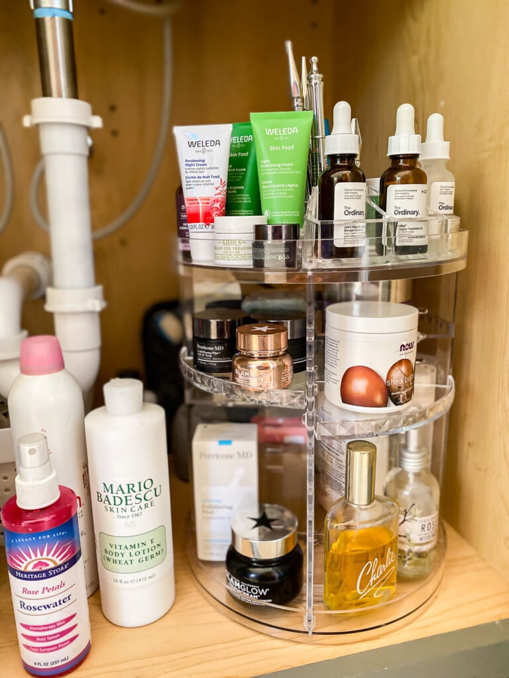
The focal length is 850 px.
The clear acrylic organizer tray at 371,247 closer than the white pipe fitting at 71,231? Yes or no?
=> Yes
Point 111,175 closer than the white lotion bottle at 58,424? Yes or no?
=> No
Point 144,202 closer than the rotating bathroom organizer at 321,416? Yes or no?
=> No
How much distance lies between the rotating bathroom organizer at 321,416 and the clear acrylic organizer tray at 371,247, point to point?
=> About 13.8 centimeters.
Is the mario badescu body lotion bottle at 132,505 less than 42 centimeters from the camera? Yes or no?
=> No
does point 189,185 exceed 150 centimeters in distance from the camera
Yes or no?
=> No
